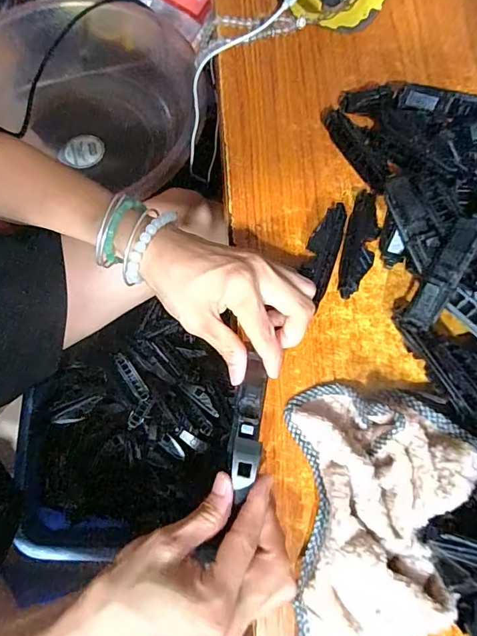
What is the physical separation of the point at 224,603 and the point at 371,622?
0.338ft

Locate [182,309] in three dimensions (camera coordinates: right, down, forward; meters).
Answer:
(-0.039, -0.008, 0.279)

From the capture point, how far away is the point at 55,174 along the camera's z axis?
0.988 feet

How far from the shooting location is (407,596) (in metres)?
0.26

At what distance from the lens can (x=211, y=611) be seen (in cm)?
22.8

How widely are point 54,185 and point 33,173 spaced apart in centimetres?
1.9

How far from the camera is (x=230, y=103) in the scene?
13.30 inches

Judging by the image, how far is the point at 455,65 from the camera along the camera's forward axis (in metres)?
0.37

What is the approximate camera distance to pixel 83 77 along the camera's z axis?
627 millimetres

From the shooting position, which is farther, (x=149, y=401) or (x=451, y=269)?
(x=149, y=401)

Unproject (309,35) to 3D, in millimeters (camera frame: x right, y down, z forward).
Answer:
(61, -248, 356)

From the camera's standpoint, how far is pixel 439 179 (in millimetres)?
316

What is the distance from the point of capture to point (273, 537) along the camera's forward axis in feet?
0.89

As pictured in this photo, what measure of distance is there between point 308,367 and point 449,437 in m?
0.09

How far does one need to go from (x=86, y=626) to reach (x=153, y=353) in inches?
15.33

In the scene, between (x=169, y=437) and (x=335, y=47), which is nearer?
(x=335, y=47)

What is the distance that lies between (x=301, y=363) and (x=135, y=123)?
0.51 m

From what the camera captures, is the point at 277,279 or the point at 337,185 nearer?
the point at 277,279

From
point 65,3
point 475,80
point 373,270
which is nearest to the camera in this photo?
point 373,270

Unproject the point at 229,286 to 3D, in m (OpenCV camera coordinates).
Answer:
(-0.008, -0.021, 0.264)

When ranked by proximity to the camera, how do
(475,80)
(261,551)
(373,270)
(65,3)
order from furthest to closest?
(65,3), (475,80), (373,270), (261,551)

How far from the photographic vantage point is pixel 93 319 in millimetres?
465

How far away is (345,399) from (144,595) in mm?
170
